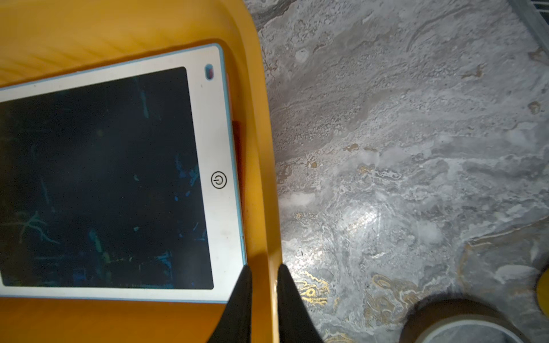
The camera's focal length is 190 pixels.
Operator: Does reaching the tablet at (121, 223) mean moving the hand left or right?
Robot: Left.
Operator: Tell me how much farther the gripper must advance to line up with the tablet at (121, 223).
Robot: About 6.9 cm.
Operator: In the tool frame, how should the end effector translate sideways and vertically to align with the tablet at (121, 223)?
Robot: 13.1 cm to the left, then 2.9 cm down.
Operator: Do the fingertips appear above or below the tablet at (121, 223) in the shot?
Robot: Below.
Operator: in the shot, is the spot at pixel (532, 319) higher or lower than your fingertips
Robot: Lower.
